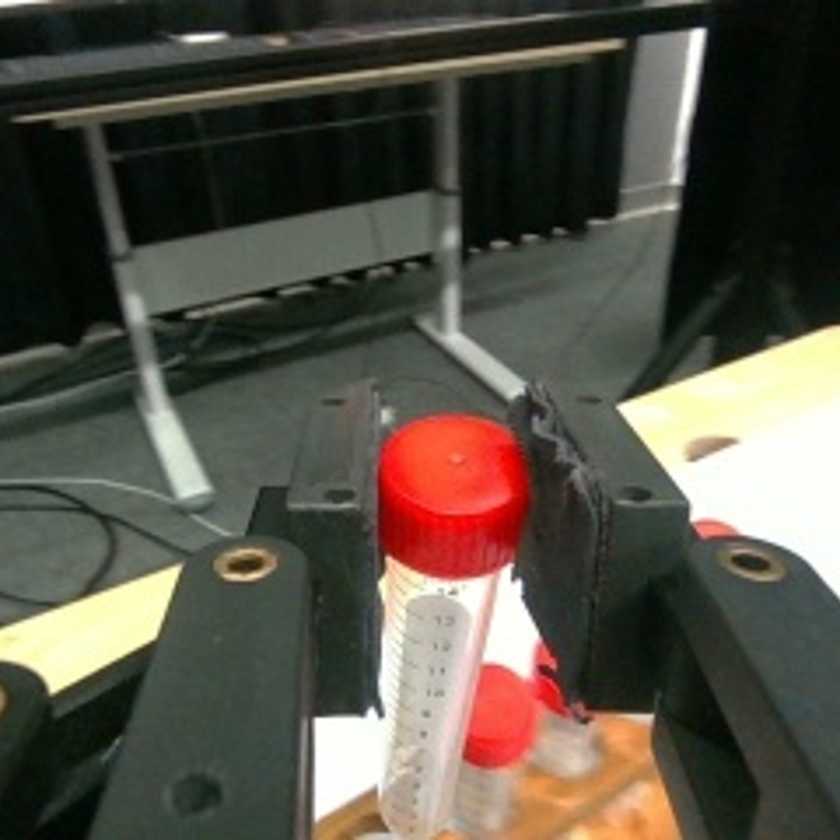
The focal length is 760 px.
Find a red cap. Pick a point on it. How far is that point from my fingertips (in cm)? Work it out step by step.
Where the fingertips would meet: pixel (446, 471), depth: about 11.4 cm
Red cap: pixel (449, 474), depth: about 9.3 cm
Forward = object depth - fingertip depth = 9.3 - 11.4 = -2.1 cm
Right of the fingertips: about -0.1 cm
Down from the fingertips: about -0.1 cm
Total distance = sqrt(forward^2 + right^2 + down^2) = sqrt((-2.1)^2 + (-0.1)^2 + (-0.1)^2) = 2.1 cm
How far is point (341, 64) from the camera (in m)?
1.157
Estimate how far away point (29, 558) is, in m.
1.353
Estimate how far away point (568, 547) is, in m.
0.082
